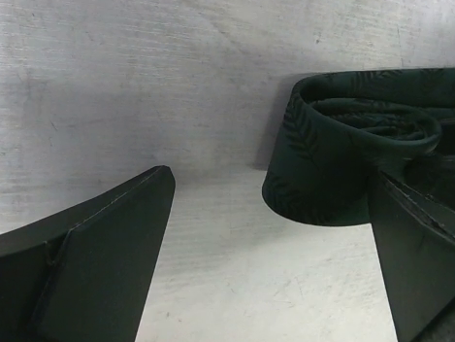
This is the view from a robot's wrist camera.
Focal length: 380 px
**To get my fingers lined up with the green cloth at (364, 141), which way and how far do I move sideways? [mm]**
Right 34 mm.

